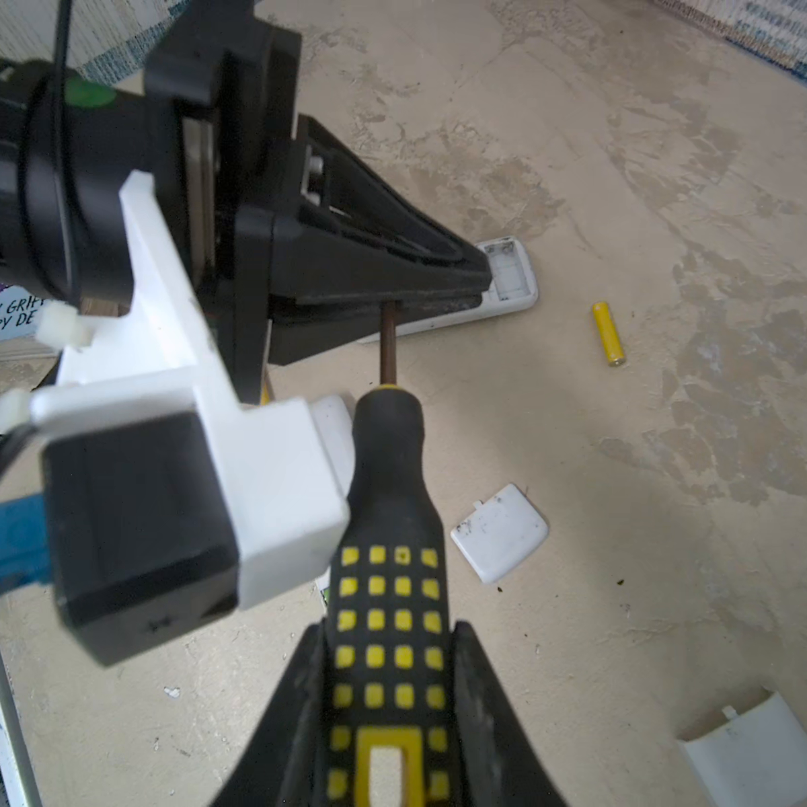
Which side of the image centre is crowded by the yellow battery near <606, 329>, right or left?
Right
Would a small rightward step of the gripper, as seen by the wrist camera, shrink its side-to-side gap to the yellow battery near <606, 329>?
Yes
